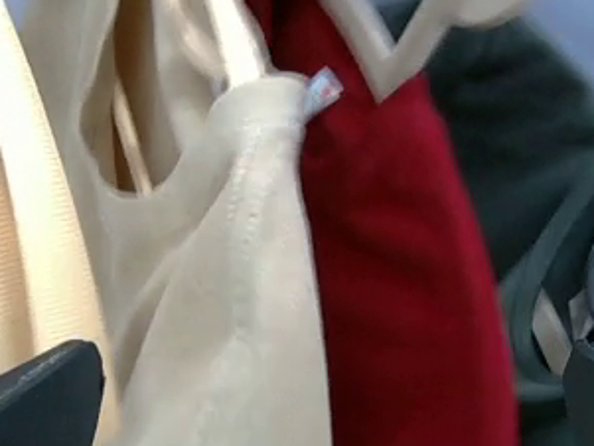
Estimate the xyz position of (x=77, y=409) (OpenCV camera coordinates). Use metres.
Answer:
(-0.040, 0.034, 0.142)

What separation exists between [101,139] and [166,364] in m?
0.141

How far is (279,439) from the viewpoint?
231 millimetres

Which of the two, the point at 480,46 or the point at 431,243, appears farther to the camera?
the point at 480,46

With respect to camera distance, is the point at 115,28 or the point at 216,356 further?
the point at 115,28

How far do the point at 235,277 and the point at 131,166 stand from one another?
0.132 metres

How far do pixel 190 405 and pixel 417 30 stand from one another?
179 millimetres

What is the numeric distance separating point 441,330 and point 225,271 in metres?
0.096

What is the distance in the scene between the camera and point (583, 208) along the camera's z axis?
39.9 cm

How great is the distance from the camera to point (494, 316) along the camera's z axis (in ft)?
0.916

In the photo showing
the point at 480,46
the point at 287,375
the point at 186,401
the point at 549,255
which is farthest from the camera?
the point at 480,46

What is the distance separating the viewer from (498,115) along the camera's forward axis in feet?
1.483

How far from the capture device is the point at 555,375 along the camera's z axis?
1.342 feet

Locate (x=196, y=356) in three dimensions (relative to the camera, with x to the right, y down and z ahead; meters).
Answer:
(-0.033, 0.044, 0.257)

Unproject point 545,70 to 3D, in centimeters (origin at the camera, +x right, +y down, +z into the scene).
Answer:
(13.8, -8.4, 42.8)

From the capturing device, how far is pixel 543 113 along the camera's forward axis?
1.393ft

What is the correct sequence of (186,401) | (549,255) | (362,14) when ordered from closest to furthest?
(186,401), (362,14), (549,255)

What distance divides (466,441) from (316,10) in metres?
0.236

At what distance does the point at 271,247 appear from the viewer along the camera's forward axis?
238mm

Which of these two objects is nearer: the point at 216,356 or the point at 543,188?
the point at 216,356

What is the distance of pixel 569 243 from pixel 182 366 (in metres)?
0.238

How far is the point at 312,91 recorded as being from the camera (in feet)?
1.309

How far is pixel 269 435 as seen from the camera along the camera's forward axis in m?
0.232
